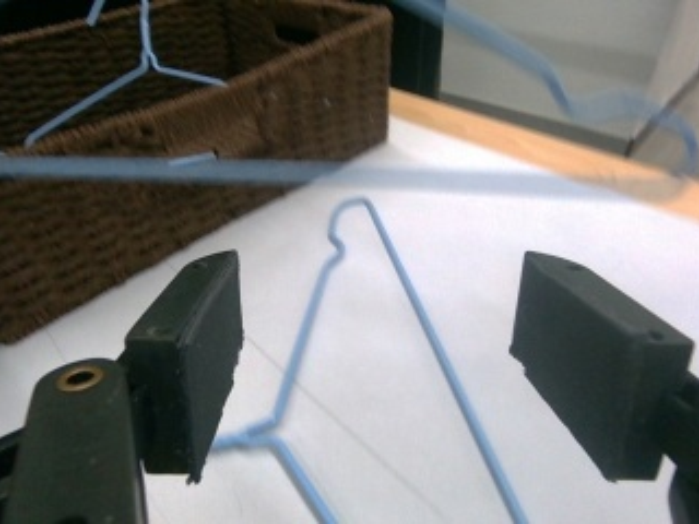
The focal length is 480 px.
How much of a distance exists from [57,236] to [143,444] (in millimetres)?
277

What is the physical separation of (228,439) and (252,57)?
469 mm

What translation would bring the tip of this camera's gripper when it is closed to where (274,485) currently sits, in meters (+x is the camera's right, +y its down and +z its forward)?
(-0.042, 0.101, 0.114)

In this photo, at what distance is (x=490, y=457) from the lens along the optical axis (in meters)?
0.23

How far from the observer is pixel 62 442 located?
0.174 ft

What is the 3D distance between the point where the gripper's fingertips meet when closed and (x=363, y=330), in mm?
189

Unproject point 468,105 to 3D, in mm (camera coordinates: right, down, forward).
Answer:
(481, -633, 1934)

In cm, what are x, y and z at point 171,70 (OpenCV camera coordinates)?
(-20.6, -22.1, 54.1)

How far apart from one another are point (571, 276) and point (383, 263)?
257 millimetres

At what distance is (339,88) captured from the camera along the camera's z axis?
15.71 inches

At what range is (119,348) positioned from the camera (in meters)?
0.29

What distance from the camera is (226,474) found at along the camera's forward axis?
0.758 ft

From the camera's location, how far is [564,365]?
0.279 ft

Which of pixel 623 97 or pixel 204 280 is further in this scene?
pixel 623 97

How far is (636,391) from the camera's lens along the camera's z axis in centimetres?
7.0

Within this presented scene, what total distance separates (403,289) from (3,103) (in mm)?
425

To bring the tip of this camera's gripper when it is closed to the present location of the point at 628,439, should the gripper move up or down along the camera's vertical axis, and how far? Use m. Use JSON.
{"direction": "down", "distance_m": 0.020}

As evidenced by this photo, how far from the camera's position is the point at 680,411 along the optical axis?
2.65 inches

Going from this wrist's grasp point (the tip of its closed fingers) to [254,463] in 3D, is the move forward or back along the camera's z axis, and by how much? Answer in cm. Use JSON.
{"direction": "forward", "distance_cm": 12.2}

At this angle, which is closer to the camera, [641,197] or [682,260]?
[682,260]

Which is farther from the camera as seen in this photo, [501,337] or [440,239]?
[440,239]

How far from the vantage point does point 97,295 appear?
328 millimetres

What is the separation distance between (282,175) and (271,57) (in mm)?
215

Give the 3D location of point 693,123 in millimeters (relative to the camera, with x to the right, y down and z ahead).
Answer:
(1300, -525, 1821)

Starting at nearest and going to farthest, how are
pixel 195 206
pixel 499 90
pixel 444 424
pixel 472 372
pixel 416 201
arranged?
pixel 444 424
pixel 472 372
pixel 195 206
pixel 416 201
pixel 499 90

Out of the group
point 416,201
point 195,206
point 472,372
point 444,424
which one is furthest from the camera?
point 416,201

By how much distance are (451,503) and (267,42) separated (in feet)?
1.64
